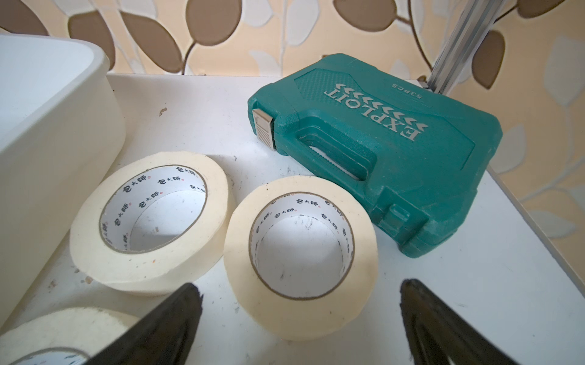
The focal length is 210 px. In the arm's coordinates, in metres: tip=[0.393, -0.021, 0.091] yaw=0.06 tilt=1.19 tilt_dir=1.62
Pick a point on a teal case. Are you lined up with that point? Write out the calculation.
Teal case: at (413, 142)
Spot straight below the gripper: (300, 318)
Offset right in the image ≈ 0.112 m
Offset up in the image ≈ 0.138 m
Image right, in the arm's axes = (cos(yaw), sin(yaw)) = (cos(0.06), sin(0.06)) = (0.998, 0.060)
Image up, in the arm's axes = (-sin(yaw), cos(yaw)) = (-0.060, 0.998)
Move = offset right * image right + offset up * image up = 0.112 * (0.998, 0.060) + 0.138 * (-0.060, 0.998) = (0.103, 0.144) m
New position = tip + move = (0.393, -0.021) + (0.103, 0.144) = (0.496, 0.123) m
Length of the move = sqrt(0.103^2 + 0.144^2) = 0.177 m
Lined up (within 0.02 m)? 0.177 >= 0.02, so no
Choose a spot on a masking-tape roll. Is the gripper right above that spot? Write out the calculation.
Masking-tape roll: at (149, 227)
Spot straight below the gripper: (300, 318)
Offset right in the image ≈ -0.142 m
Offset up in the image ≈ 0.073 m
Image right, in the arm's axes = (cos(yaw), sin(yaw)) = (cos(0.06), sin(0.06)) = (0.998, 0.060)
Image up, in the arm's axes = (-sin(yaw), cos(yaw)) = (-0.060, 0.998)
Move = offset right * image right + offset up * image up = -0.142 * (0.998, 0.060) + 0.073 * (-0.060, 0.998) = (-0.146, 0.064) m
New position = tip + move = (0.393, -0.021) + (-0.146, 0.064) = (0.247, 0.043) m
Length of the move = sqrt((-0.146)^2 + 0.064^2) = 0.159 m
Lined up (within 0.02 m)? 0.159 >= 0.02, so no
